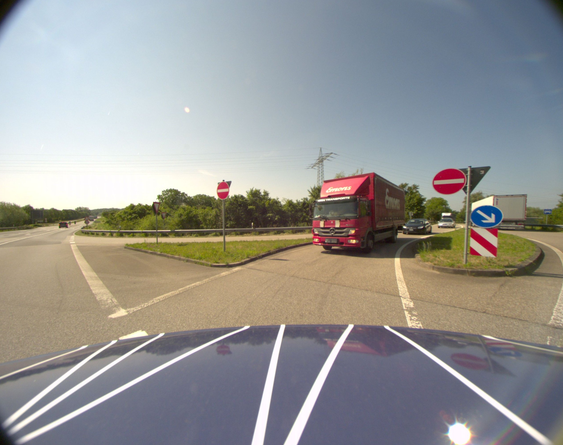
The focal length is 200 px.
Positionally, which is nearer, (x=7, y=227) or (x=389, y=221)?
(x=389, y=221)

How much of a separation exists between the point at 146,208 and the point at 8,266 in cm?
4621

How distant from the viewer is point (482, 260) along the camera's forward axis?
5249 millimetres

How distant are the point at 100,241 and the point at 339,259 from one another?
21.1 m

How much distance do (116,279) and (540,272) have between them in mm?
12223

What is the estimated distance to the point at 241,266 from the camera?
6944 millimetres

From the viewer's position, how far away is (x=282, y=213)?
95.4 ft

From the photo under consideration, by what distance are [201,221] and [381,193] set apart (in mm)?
26712

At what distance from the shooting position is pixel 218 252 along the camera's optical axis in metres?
9.17

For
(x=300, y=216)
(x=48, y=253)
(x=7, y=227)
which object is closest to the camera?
(x=48, y=253)

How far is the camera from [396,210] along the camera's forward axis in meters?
12.2

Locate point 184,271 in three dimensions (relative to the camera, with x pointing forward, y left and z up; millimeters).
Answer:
(6768, 3252, -1649)

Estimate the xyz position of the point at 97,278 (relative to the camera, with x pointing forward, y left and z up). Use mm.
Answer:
(6176, 5598, -1689)

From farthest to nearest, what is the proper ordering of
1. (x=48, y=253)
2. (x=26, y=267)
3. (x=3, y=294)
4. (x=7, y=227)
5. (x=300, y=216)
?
(x=7, y=227) → (x=300, y=216) → (x=48, y=253) → (x=26, y=267) → (x=3, y=294)

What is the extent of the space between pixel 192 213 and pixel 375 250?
987 inches

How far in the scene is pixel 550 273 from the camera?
18.4 ft

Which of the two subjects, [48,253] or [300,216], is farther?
[300,216]

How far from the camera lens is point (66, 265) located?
8150mm

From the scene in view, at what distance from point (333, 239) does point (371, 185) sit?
3.02m

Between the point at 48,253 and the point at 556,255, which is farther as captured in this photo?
the point at 48,253

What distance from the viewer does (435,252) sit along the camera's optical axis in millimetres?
8484

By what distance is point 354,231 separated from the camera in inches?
321

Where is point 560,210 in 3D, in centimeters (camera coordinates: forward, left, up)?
(2727, -3820, 162)
